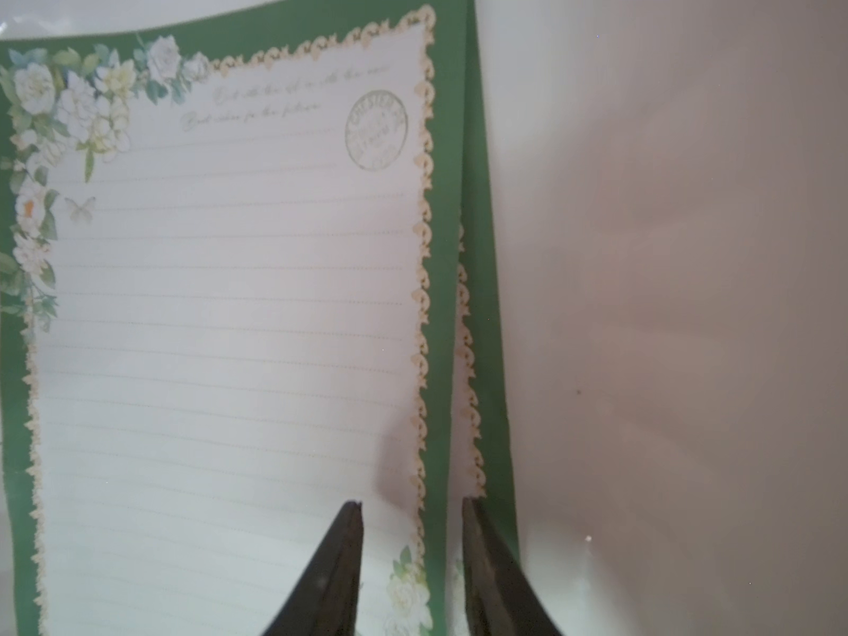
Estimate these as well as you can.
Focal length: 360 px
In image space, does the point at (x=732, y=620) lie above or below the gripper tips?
below

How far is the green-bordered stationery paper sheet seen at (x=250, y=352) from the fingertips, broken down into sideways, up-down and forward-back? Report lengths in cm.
5.6 left, 2.5 up, 3.9 forward

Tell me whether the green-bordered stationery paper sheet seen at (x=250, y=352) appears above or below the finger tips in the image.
above

